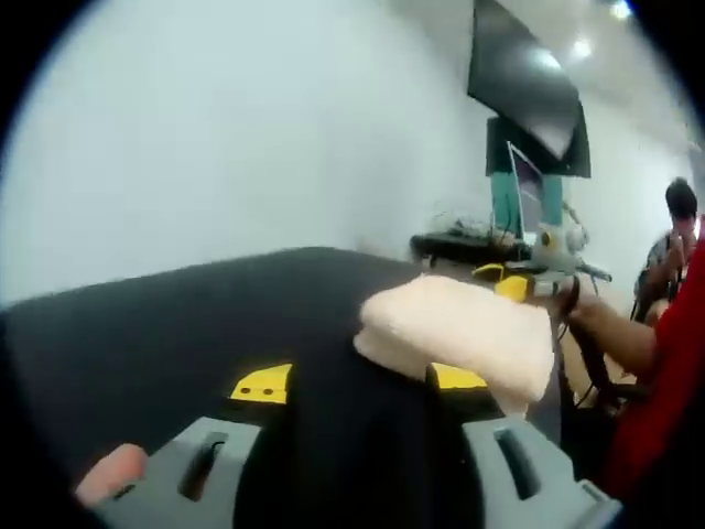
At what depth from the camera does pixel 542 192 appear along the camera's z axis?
66.6cm

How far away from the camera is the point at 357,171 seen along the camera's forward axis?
2.658ft

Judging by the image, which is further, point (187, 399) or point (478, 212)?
point (478, 212)

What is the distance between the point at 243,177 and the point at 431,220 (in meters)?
0.982

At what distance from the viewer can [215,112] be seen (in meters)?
0.423

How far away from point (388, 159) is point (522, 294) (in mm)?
800

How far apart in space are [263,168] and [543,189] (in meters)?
1.000

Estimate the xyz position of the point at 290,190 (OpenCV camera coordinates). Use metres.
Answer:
(-0.204, -0.231, 0.660)

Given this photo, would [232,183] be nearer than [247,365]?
No

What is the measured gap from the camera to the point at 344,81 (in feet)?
2.179

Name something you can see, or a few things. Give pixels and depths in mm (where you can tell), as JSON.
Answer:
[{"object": "dark table", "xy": [165, 331], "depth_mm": 204}, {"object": "red sleeve", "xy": [673, 375]}]

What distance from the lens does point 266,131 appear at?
55.0 centimetres

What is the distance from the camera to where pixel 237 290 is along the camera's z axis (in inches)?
14.31

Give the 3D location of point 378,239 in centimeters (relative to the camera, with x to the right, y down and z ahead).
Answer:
(8.6, -11.2, 96.9)

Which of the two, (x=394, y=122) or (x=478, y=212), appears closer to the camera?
(x=394, y=122)

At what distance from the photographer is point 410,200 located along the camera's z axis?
105.9 centimetres

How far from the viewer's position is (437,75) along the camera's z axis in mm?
1015

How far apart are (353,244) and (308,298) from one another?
540 mm
